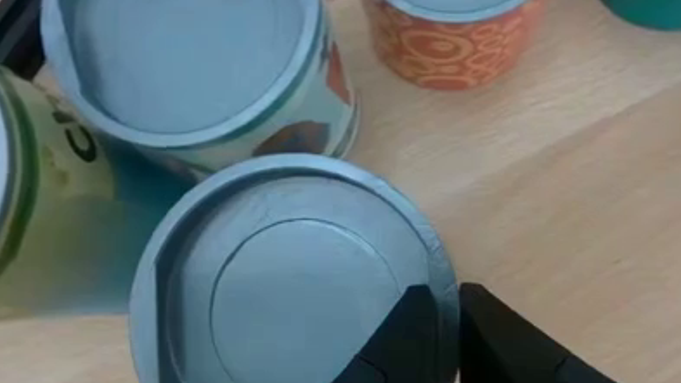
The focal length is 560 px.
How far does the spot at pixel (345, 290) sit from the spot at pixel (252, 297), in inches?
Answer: 0.7
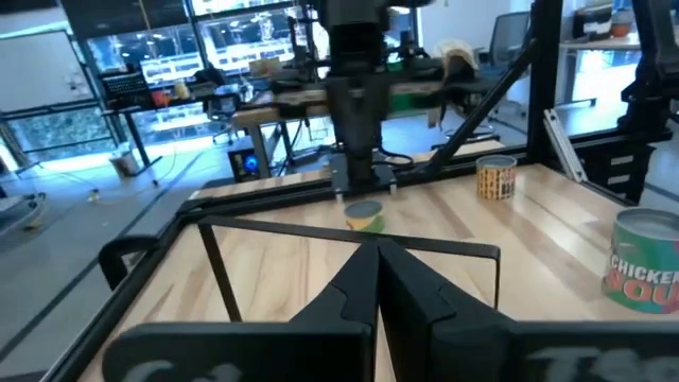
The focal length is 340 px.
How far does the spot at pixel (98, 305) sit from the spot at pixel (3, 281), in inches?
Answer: 37.5
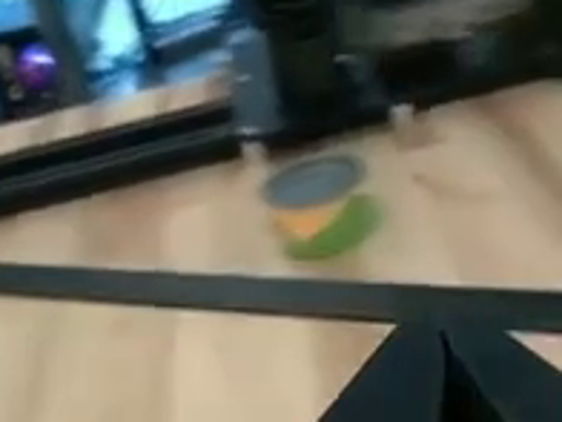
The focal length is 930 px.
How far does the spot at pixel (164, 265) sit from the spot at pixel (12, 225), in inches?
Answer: 6.0
